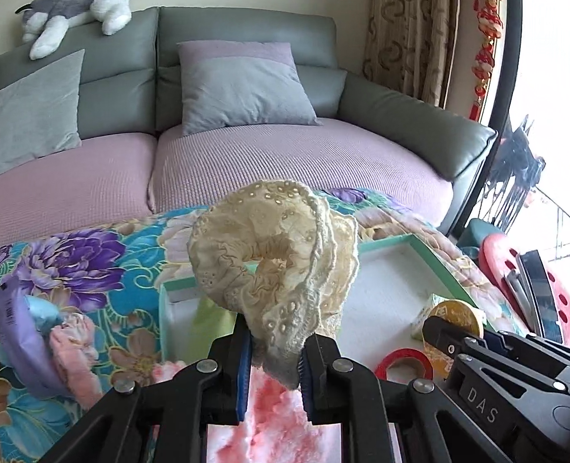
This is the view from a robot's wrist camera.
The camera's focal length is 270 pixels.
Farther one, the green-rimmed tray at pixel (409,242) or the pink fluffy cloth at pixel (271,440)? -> I'd go with the green-rimmed tray.
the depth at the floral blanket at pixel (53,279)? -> It's about 0.225 metres away.
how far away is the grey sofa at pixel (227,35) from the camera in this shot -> 0.771 metres.
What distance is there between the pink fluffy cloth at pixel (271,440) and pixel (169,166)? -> approx 0.525 metres
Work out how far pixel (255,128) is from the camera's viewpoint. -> It's about 0.679 metres away.
